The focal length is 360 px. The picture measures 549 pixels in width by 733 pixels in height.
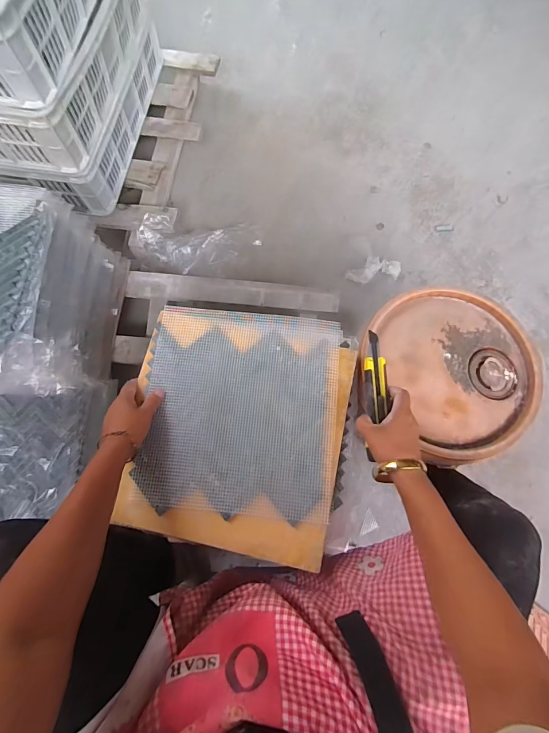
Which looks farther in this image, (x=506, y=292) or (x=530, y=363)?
(x=506, y=292)

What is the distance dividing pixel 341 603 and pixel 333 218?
0.986m

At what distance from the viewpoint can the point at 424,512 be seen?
1.297ft

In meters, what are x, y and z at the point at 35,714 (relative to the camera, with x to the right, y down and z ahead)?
(-0.179, 0.260, 0.266)

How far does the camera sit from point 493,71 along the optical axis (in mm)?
1160

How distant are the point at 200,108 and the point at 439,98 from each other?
774 mm

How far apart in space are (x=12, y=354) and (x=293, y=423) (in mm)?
460

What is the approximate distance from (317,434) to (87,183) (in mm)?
804

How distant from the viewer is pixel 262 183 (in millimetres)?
1136

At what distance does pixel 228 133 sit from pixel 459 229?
0.785m

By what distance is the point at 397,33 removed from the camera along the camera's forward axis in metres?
1.212

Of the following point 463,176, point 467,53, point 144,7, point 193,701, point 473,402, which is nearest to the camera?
point 193,701

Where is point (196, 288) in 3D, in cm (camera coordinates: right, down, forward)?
(-20.5, -20.3, 93.2)

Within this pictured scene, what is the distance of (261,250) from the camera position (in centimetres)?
101.7

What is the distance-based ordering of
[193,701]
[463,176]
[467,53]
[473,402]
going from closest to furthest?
1. [193,701]
2. [473,402]
3. [463,176]
4. [467,53]

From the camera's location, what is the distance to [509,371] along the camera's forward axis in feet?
1.932

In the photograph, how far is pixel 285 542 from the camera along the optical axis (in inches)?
19.17

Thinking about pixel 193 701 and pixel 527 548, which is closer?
pixel 193 701

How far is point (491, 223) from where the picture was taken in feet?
3.386

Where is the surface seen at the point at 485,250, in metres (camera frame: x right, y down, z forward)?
(0.600, -0.330, 1.012)

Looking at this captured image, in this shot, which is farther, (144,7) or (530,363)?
(144,7)

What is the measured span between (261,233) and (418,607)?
3.046 ft

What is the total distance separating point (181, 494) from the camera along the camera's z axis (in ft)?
1.679
